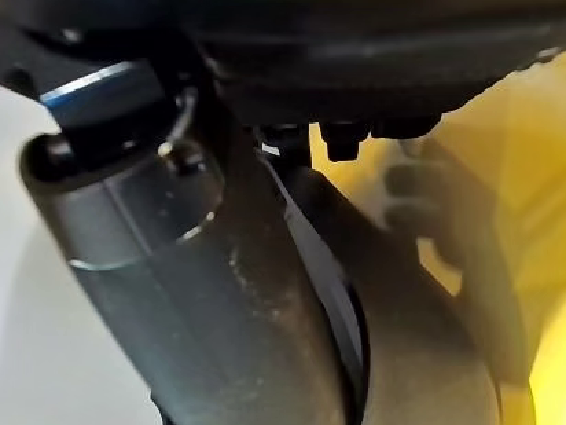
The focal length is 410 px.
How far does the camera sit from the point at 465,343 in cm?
8.1

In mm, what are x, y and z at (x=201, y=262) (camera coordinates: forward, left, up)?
(53, 10, -6)

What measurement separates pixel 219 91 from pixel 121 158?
1.8 cm

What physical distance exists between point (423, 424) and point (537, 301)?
1.78 inches

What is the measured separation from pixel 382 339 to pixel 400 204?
85 mm

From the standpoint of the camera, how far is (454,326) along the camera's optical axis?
3.23 inches

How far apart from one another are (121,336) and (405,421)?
48 millimetres

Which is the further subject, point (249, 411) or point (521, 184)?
point (521, 184)

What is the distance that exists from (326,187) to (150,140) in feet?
0.201

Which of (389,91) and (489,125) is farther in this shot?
(489,125)

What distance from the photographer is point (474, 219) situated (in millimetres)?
118

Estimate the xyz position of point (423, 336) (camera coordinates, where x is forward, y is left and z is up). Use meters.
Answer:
(0.077, -0.027, -0.024)

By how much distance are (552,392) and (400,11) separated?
0.082m

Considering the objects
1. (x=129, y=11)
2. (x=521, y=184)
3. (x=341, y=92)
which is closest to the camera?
(x=129, y=11)

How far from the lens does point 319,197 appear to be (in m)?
0.103

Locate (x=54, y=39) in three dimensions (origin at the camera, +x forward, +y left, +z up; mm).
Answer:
(53, 26, 20)

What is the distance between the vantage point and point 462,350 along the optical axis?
80 millimetres

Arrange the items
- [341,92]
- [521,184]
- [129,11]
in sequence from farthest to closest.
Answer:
[521,184] > [341,92] > [129,11]

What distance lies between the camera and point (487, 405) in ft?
0.252

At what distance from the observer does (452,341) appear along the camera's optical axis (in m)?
0.080

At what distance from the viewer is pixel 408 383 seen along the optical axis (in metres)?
0.070

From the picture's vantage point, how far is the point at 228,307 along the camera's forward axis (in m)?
0.055

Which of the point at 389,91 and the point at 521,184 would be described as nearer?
the point at 389,91
